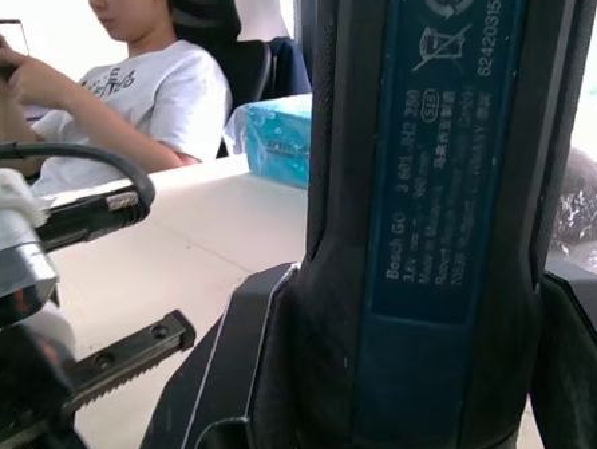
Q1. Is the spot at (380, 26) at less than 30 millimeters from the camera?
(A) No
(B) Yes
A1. (A)

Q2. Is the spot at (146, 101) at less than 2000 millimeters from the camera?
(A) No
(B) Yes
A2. (B)

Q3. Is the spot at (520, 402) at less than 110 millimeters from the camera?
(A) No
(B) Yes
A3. (B)

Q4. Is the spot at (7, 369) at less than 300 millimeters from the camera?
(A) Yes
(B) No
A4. (A)

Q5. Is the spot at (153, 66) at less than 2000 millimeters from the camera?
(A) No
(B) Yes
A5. (B)

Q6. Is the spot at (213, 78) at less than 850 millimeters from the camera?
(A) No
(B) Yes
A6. (A)

